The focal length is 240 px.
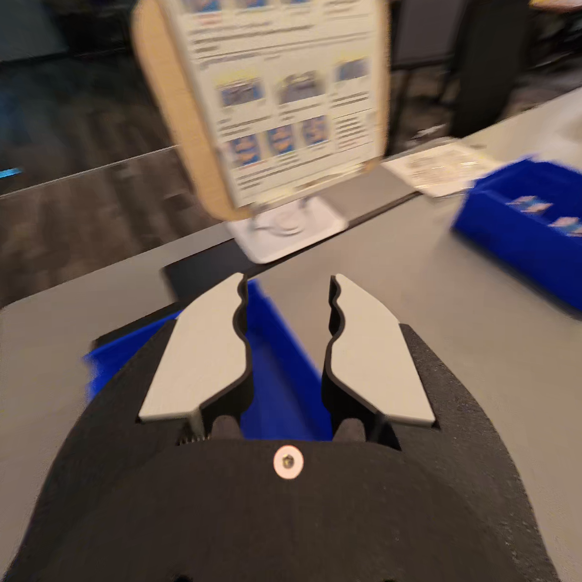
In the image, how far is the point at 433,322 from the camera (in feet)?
1.319

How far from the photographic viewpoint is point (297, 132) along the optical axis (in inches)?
13.89

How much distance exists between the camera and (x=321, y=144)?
1.242 ft

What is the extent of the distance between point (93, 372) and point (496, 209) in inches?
28.35

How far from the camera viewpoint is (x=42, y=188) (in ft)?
6.528

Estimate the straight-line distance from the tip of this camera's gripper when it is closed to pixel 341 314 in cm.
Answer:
5.5

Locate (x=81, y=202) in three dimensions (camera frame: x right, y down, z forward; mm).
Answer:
(-1585, -668, 1852)

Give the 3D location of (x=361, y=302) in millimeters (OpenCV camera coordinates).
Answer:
(30, 5, 105)

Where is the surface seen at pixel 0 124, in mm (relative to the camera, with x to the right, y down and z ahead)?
(-3318, -1901, 2791)

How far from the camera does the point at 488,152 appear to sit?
791mm

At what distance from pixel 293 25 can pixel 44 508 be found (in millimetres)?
447

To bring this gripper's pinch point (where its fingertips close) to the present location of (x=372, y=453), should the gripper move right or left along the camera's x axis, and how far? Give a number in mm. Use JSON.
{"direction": "right", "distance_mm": 18}

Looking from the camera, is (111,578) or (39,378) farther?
(39,378)

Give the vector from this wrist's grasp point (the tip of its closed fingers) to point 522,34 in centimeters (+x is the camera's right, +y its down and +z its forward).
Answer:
(95.6, -104.9, 86.2)

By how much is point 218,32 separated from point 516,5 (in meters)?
1.401

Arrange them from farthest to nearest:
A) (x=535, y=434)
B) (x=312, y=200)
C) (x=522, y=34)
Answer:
(x=522, y=34), (x=312, y=200), (x=535, y=434)

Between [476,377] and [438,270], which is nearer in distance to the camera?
[476,377]

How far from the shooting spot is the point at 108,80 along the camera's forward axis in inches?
143.86

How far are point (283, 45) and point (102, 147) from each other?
298.8 centimetres

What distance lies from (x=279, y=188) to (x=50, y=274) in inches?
69.11

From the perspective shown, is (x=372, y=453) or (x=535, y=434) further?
(x=535, y=434)

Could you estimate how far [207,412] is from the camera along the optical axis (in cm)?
6.3

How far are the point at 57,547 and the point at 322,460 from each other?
0.156ft

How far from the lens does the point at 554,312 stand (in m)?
0.408

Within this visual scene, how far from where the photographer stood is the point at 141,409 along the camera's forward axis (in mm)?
62

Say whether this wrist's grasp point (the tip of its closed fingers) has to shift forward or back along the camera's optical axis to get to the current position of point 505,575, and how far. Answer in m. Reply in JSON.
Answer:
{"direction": "back", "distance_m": 0.107}

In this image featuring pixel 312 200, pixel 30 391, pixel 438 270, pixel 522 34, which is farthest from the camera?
pixel 522 34
